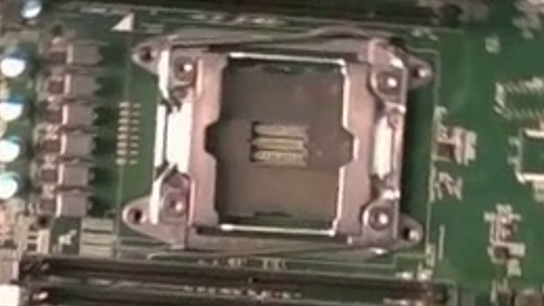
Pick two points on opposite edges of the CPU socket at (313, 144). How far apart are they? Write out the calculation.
Actual size ≈ 8.4 cm
Edge pixels: (157, 141), (404, 146)
Apparent size = √((404 - 157)² + (146 - 141)²) = 247 px
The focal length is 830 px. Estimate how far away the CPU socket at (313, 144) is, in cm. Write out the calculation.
Distance = focal length × actual size / apparent size = 830 × 8.4 / 247 = 28.2 cm
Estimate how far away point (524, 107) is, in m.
0.287
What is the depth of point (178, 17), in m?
0.289
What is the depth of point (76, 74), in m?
0.283
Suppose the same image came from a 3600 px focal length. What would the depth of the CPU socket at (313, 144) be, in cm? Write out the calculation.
Distance = focal length × actual size / apparent size = 3600 × 8.4 / 247 = 122.4 cm
